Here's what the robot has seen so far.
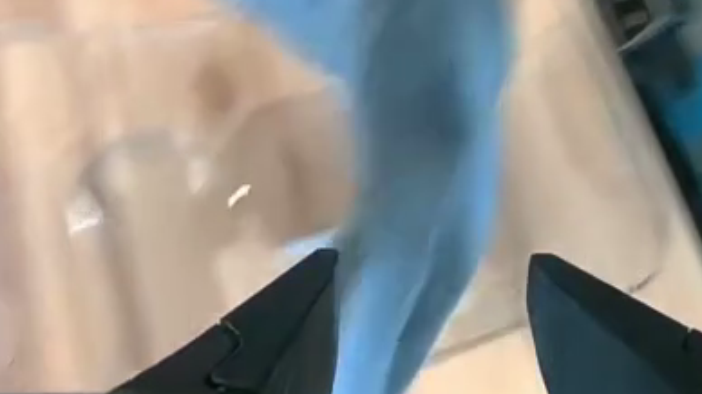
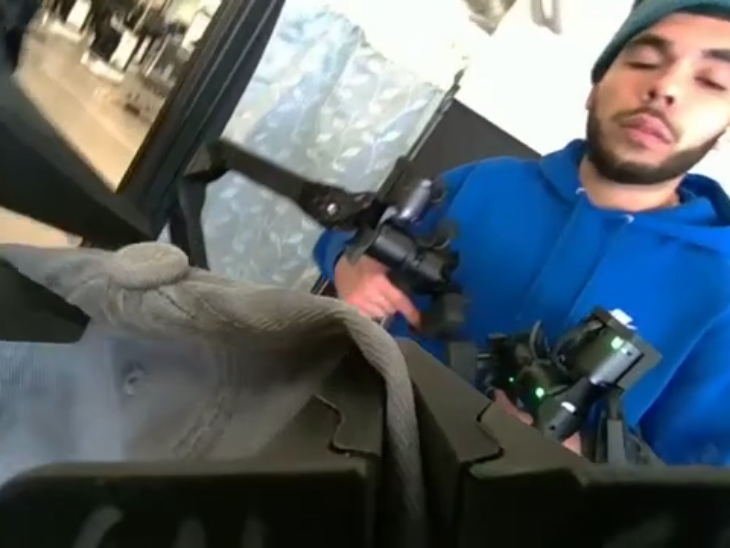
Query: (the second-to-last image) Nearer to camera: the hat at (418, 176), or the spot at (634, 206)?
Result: hat at (418, 176)
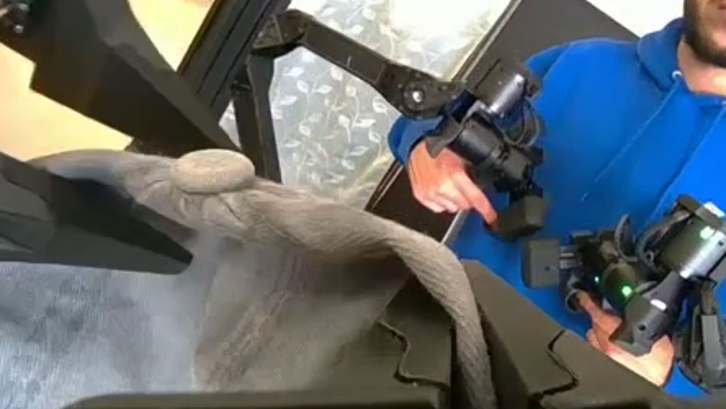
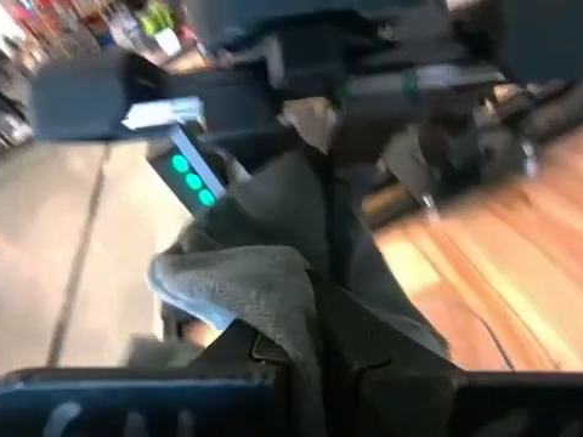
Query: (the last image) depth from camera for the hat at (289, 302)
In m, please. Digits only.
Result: 0.083
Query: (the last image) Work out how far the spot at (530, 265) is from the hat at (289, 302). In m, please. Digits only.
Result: 0.333
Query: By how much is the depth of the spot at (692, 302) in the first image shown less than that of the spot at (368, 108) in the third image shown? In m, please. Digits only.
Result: 2.046
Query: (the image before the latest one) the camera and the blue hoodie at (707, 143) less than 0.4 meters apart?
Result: Nope
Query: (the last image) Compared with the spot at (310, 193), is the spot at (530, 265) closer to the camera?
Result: Nope
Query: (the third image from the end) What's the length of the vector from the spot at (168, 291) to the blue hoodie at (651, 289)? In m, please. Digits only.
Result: 0.729
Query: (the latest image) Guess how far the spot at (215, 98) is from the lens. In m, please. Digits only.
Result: 0.132
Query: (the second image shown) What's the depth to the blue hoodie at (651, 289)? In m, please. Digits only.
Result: 0.697
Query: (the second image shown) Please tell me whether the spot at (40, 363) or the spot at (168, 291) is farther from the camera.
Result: spot at (40, 363)
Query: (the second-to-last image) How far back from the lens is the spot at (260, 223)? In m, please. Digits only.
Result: 0.123
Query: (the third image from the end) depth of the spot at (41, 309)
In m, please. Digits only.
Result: 0.123
